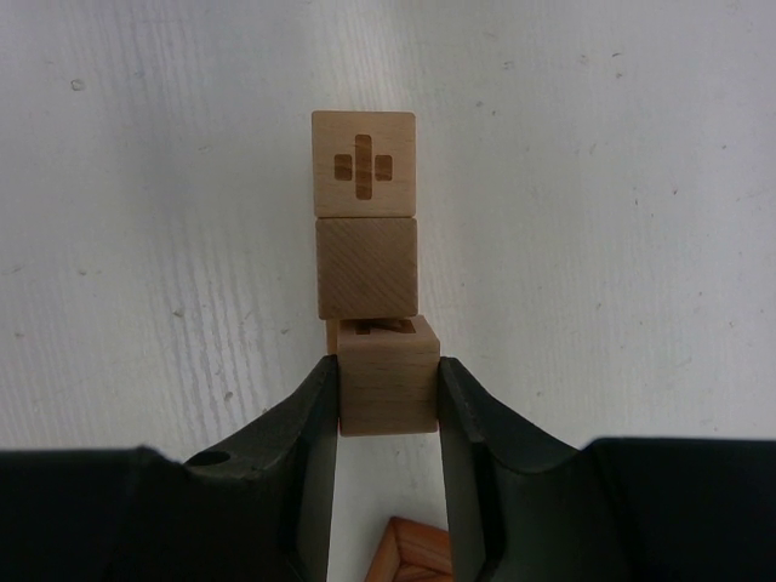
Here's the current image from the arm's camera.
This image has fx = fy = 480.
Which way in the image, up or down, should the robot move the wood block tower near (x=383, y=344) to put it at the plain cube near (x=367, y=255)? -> up
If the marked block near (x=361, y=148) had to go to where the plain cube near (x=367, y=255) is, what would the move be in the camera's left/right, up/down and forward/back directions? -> right: 2 millimeters, down: 30 millimeters and forward: 3 millimeters
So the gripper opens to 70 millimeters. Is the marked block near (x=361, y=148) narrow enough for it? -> yep
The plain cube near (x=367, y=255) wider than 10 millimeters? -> yep
